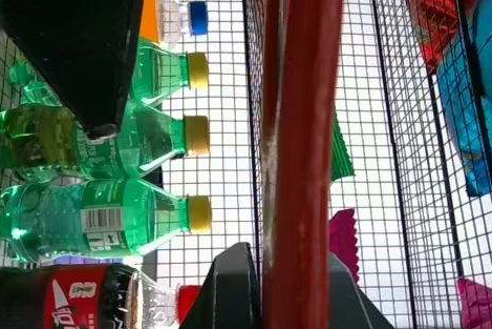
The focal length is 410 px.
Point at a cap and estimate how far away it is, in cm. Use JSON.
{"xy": [197, 130], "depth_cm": 32.1}
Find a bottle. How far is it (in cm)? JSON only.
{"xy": [110, 218], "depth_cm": 28.4}
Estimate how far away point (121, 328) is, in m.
0.235
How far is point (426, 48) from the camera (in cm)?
38.3
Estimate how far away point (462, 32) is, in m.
0.301
